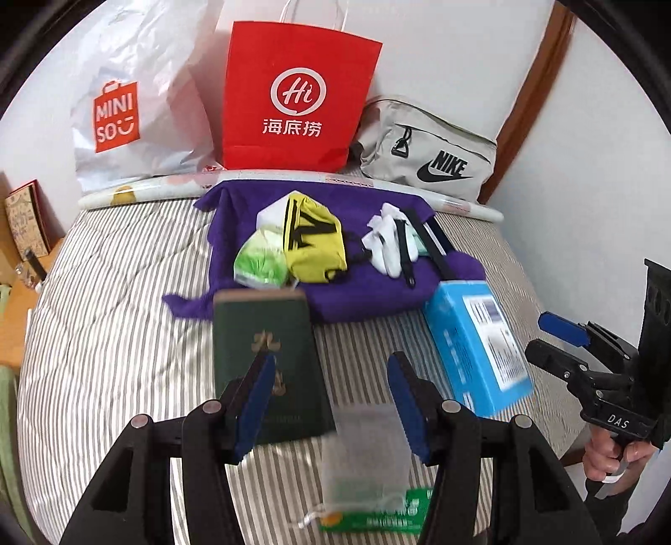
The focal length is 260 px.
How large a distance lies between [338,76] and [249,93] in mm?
137

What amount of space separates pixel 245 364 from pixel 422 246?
28.1 centimetres

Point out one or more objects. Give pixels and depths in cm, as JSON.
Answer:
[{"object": "blurry translucent pouch", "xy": [365, 445], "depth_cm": 20.7}, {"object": "green box", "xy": [241, 325], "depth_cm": 18.2}, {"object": "purple cloth", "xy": [369, 294], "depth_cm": 26.3}]

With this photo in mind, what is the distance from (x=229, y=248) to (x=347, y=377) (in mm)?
186

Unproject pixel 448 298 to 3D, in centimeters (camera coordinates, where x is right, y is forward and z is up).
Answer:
(12.8, 26.3, -0.8)

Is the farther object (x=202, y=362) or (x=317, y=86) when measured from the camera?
(x=317, y=86)

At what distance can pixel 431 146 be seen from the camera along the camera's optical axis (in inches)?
16.06

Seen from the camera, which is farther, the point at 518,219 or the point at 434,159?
the point at 518,219

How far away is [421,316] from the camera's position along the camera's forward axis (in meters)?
0.313

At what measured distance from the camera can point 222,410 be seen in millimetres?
72

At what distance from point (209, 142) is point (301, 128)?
156mm

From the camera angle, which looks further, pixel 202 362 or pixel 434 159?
pixel 434 159

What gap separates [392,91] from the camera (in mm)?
420

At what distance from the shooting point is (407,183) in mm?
451

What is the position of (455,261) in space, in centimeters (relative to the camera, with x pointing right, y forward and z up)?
(18.2, 34.6, 4.4)

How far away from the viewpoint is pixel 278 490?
0.166 metres

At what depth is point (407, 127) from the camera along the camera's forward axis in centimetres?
39.5

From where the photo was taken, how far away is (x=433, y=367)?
0.275m
